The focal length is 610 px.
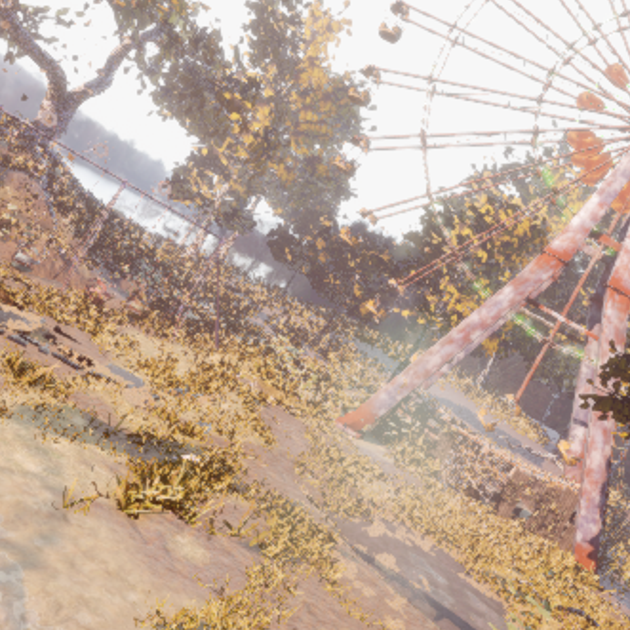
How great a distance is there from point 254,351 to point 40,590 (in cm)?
2673

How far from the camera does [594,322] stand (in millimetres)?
39867

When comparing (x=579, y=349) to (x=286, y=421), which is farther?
(x=579, y=349)

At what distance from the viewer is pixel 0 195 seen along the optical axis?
120ft

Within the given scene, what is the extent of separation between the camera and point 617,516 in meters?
56.5

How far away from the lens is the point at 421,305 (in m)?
48.6

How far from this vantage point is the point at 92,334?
27.3 metres

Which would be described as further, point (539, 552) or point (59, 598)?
point (539, 552)

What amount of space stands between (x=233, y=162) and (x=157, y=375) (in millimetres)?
45181

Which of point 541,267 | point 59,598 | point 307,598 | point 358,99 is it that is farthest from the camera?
point 358,99

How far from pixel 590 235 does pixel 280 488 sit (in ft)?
86.7

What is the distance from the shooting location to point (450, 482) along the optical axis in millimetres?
35197

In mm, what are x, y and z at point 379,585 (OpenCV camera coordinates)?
(1975, 7620, 17826)

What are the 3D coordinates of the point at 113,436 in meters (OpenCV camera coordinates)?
(-5.28, 3.22, 17.84)

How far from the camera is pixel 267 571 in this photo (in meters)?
14.5

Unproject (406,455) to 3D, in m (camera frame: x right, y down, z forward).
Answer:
(5.39, 7.90, 34.78)

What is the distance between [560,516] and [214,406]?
887 inches

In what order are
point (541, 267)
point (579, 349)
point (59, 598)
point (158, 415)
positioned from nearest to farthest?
point (59, 598)
point (158, 415)
point (541, 267)
point (579, 349)

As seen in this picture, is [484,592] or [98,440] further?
[484,592]

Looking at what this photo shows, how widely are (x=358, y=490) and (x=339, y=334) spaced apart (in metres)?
43.0

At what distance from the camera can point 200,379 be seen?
2698 cm

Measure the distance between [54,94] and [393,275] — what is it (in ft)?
91.5

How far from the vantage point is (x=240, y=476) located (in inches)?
790
